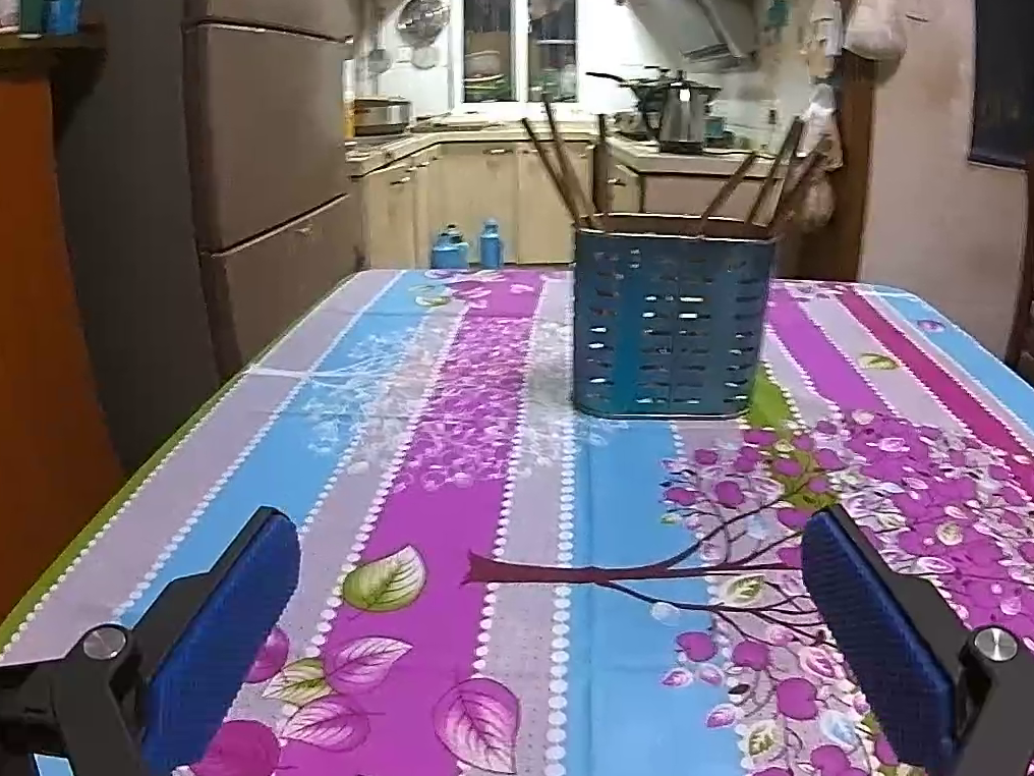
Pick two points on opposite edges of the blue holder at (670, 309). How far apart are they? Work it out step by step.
Actual size ≈ 14.4 cm
Edge pixels: (574, 315), (763, 318)
Size in the image = √((763 − 574)² + (318 − 315)²) = 189 px
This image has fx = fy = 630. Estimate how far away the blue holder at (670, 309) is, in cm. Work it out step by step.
Depth = focal length × actual size ÷ size in the image = 630 × 14.4 ÷ 189 = 48.0 cm
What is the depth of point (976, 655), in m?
0.059
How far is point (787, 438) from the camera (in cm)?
44.6
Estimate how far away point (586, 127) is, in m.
3.221
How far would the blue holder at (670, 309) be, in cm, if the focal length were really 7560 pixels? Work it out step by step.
Depth = focal length × actual size ÷ size in the image = 7560 × 14.4 ÷ 189 = 576.0 cm
